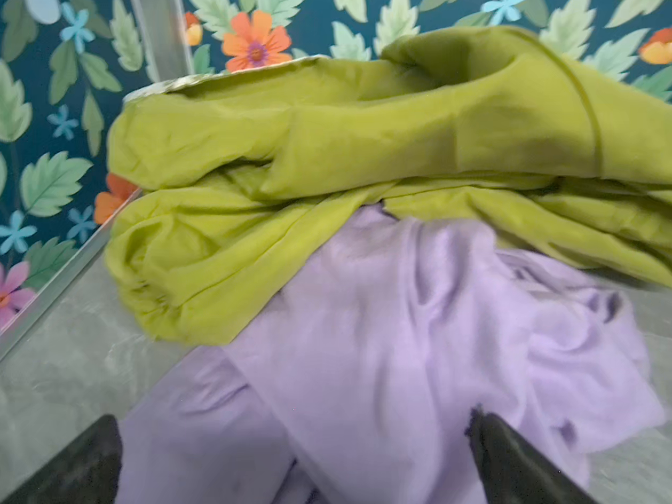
more distant: the lavender cloth seen at column 392, row 340 or pixel column 96, row 343: pixel column 96, row 343
measured distance pixel column 330, row 183 to the olive-green cloth seen at column 420, row 145 (m): 0.048
distance camera to pixel column 330, row 183 (m): 0.185
